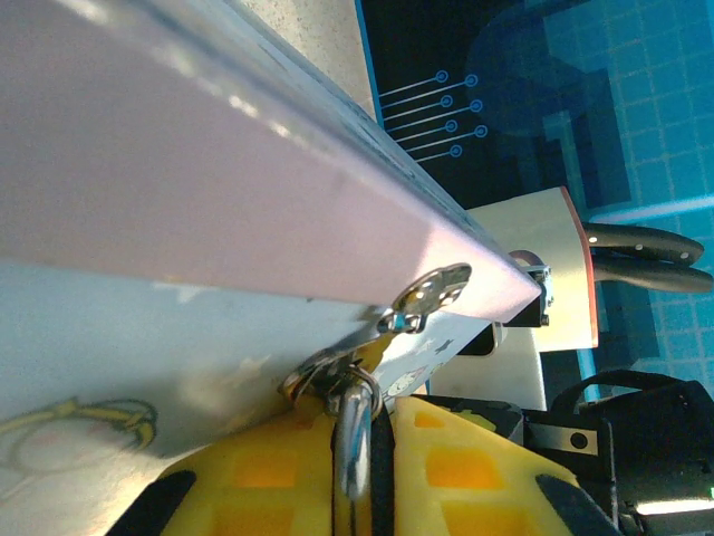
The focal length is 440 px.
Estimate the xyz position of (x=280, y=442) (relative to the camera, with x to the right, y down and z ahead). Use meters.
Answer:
(-0.013, 0.029, 0.072)

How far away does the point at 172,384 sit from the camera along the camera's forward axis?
5.7 cm

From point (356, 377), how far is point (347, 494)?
23 mm

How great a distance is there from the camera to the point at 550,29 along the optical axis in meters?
0.574

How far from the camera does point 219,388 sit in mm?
64

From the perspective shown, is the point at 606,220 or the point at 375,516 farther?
the point at 606,220

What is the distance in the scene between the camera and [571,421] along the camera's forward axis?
6.68 inches

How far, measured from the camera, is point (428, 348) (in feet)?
0.372

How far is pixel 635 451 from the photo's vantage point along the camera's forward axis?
20.3 centimetres

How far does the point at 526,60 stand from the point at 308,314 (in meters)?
0.643

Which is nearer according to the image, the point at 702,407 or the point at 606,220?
the point at 702,407

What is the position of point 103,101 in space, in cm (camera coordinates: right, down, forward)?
(-1.9, -1.3, 3.3)

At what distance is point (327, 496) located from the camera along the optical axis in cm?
6.0

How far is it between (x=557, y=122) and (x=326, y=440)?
61.6 centimetres

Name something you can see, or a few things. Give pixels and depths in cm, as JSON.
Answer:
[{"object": "padlock", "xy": [354, 441], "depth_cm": 6.8}]

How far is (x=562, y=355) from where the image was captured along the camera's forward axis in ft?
1.934

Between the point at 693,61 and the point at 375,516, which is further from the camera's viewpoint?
the point at 693,61

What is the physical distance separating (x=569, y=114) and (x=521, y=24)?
142mm
